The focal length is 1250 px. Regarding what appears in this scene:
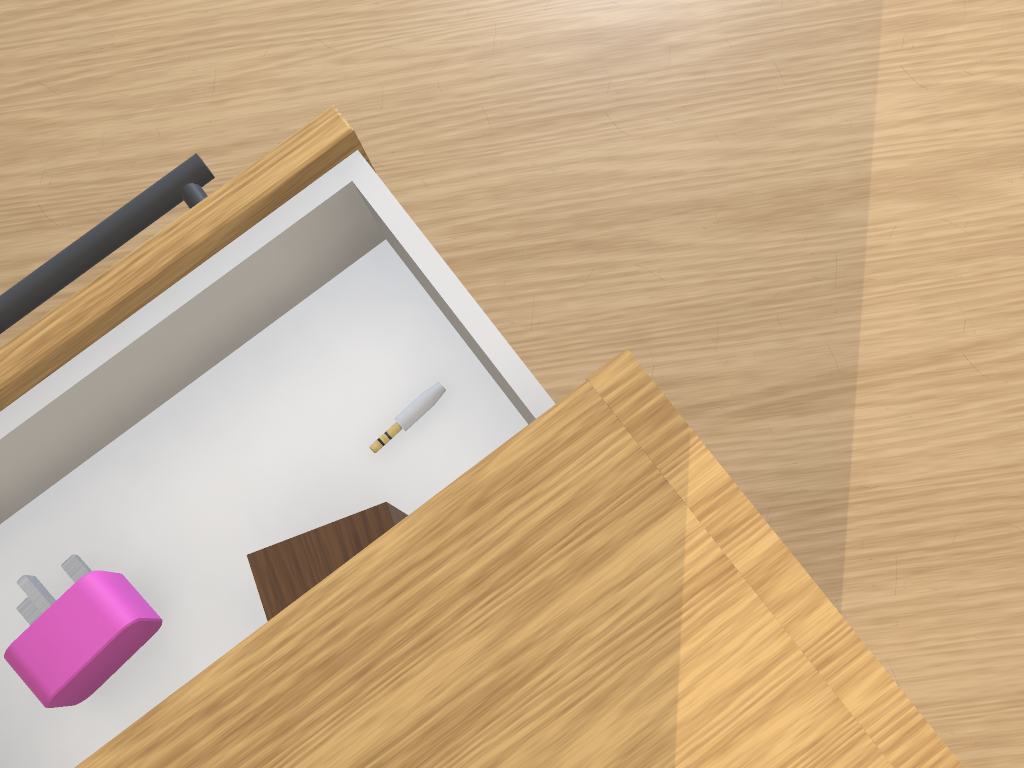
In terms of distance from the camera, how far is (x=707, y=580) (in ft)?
1.168

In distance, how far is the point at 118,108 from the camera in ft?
2.782

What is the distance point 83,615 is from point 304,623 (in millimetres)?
110

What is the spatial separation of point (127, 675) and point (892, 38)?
0.620 m

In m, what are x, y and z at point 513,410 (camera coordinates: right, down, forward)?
(0.001, 0.010, 0.467)

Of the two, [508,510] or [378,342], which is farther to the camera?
[378,342]

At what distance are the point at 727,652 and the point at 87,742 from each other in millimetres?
245

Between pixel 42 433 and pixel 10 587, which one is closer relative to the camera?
pixel 42 433

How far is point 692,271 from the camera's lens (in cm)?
79.0

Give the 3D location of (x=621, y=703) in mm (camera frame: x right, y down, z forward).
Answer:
(31, 90, 351)

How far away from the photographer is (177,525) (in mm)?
469

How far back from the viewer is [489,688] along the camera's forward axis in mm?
355

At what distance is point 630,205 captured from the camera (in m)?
0.802

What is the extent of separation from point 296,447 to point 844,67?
0.505 metres

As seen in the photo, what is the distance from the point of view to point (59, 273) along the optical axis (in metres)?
0.448

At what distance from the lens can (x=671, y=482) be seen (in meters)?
0.362

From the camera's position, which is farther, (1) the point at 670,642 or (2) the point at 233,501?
(2) the point at 233,501

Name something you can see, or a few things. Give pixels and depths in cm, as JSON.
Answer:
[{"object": "plug", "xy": [78, 633], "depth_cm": 42.9}]
